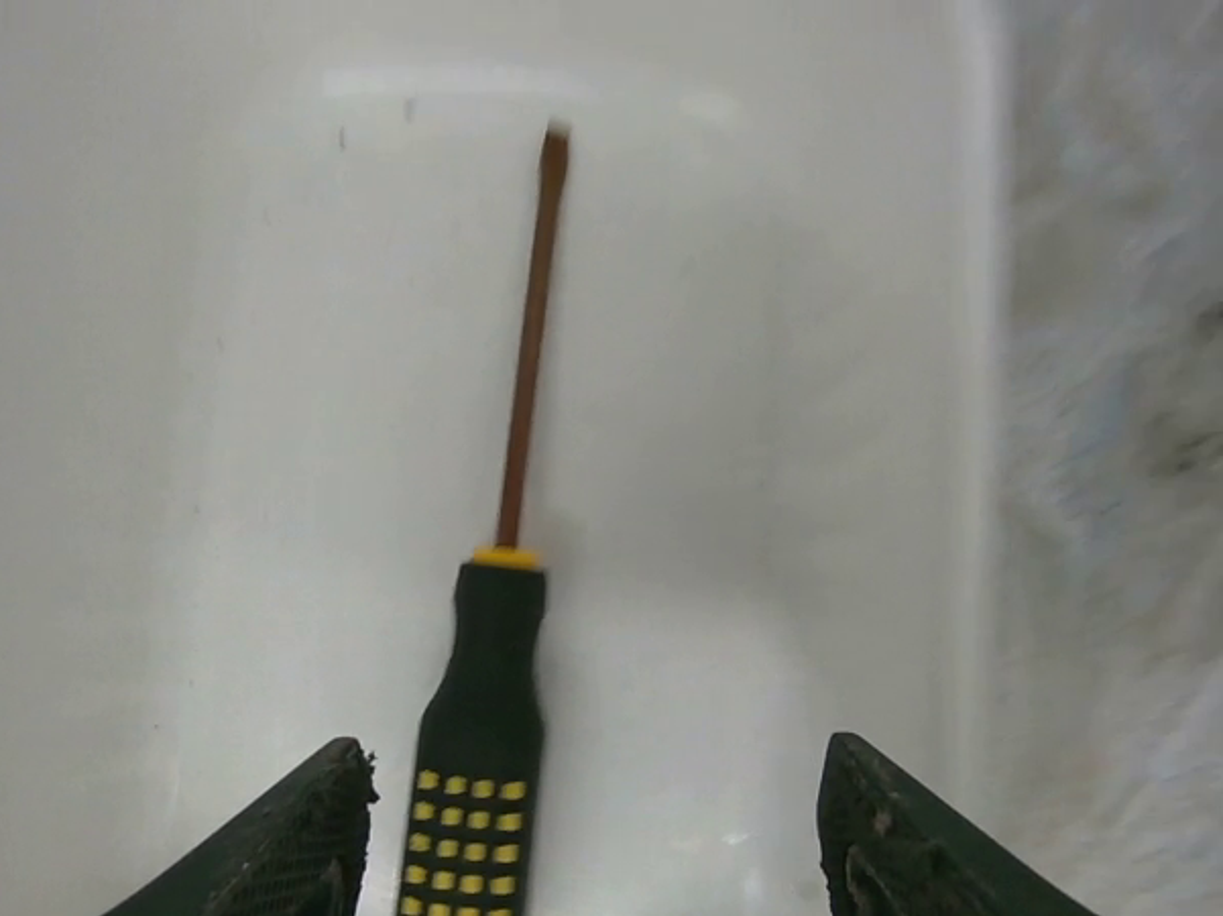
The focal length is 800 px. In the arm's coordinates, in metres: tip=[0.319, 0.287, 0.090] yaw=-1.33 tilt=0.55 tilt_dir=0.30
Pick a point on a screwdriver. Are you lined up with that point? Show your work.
Screwdriver: at (495, 652)
Going straight down, the gripper lands at: (607, 683)
Error right in the image: about -0.022 m
Error up in the image: about 0.008 m
Image right, in the arm's axes = (cos(yaw), sin(yaw)) = (cos(-1.33), sin(-1.33)) = (0.238, -0.971)
Image up, in the arm's axes = (-sin(yaw), cos(yaw)) = (0.971, 0.238)
Move = error right * image right + error up * image up = -0.022 * (0.238, -0.971) + 0.008 * (0.971, 0.238) = (0.003, 0.023) m
Target = tip + move = (0.319, 0.287) + (0.003, 0.023) = (0.322, 0.310) m
Length of the move = sqrt(0.003^2 + 0.023^2) = 0.023 m
Lined up (within 0.02 m)? 0.023 >= 0.02, so no
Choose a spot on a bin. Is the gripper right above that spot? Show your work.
Bin: at (165, 408)
Going straight down, the gripper lands at: (607, 683)
Error right in the image: about -0.103 m
Error up in the image: about 0.062 m
Image right, in the arm's axes = (cos(yaw), sin(yaw)) = (cos(-1.33), sin(-1.33)) = (0.238, -0.971)
Image up, in the arm's axes = (-sin(yaw), cos(yaw)) = (0.971, 0.238)
Move = error right * image right + error up * image up = -0.103 * (0.238, -0.971) + 0.062 * (0.971, 0.238) = (0.036, 0.115) m
Target = tip + move = (0.319, 0.287) + (0.036, 0.115) = (0.355, 0.402) m
Length of the move = sqrt(0.036^2 + 0.115^2) = 0.121 m
Lined up (within 0.02 m)? 0.121 >= 0.02, so no
